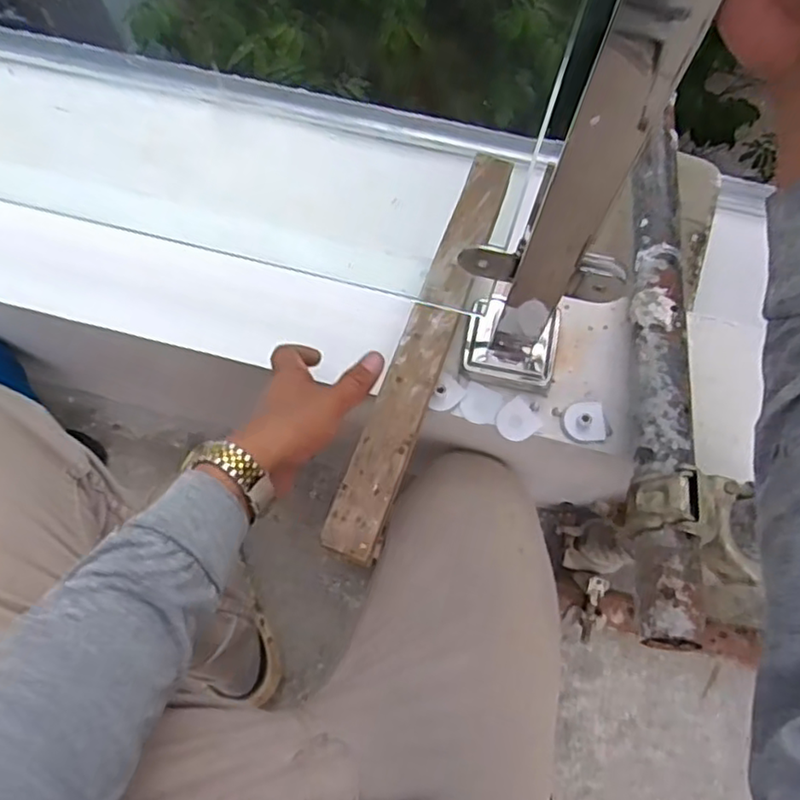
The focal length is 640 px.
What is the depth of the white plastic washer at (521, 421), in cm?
58.3
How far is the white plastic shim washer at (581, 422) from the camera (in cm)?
58.2
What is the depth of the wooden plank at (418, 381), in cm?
55.1
